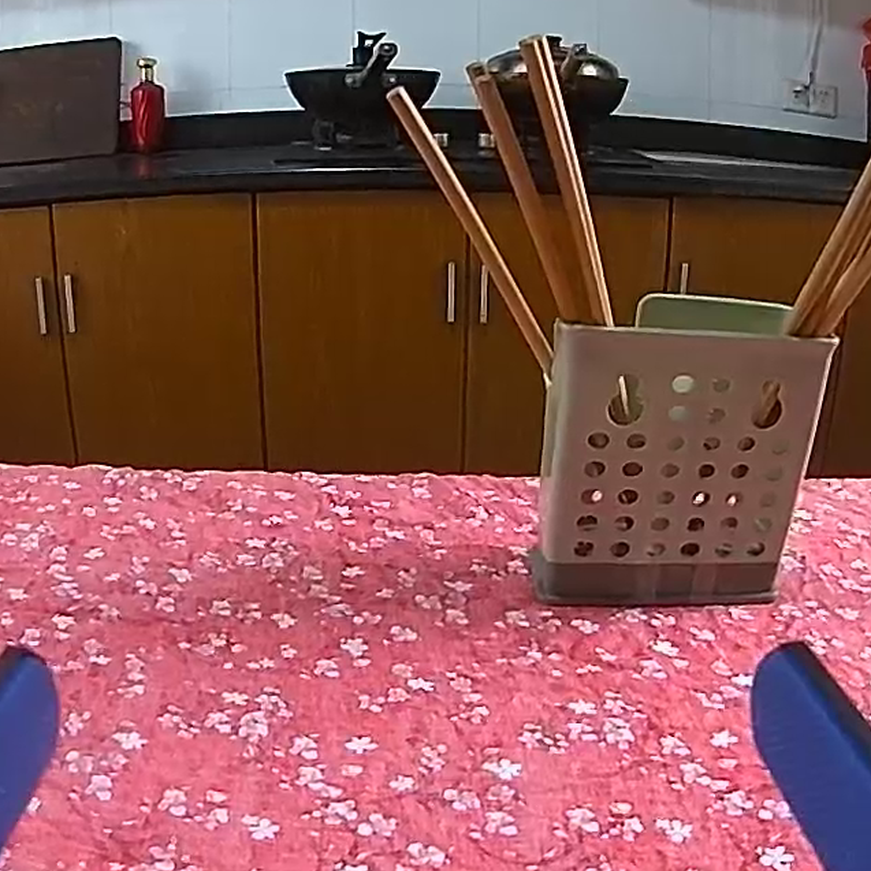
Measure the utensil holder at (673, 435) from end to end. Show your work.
Actual span: about 15.2 cm
Edges: (663, 604), (699, 298)
Span in pixels = sqrt((699 - 663)^2 + (604 - 298)^2) = 308 px
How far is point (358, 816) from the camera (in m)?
0.269
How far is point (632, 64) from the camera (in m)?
1.866
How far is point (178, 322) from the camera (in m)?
1.468
